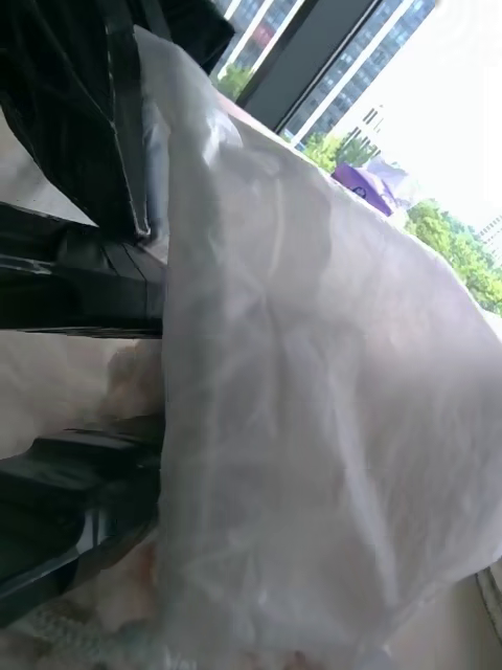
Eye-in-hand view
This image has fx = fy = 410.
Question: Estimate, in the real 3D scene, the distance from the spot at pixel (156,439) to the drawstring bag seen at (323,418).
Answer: 1.1 inches or so.

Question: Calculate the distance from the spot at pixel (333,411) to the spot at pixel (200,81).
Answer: 2.5 inches or so.

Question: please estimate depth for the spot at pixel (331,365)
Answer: The spot at pixel (331,365) sits about 2.7 inches away.

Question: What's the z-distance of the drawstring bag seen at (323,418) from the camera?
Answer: Its depth is about 2.6 inches.

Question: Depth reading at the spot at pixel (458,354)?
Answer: About 3.4 inches from the camera.

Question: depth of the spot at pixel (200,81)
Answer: Around 2.9 inches.

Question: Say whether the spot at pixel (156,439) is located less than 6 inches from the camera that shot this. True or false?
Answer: true

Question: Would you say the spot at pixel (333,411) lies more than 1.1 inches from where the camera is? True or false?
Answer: true

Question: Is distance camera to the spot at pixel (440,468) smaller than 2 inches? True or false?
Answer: false

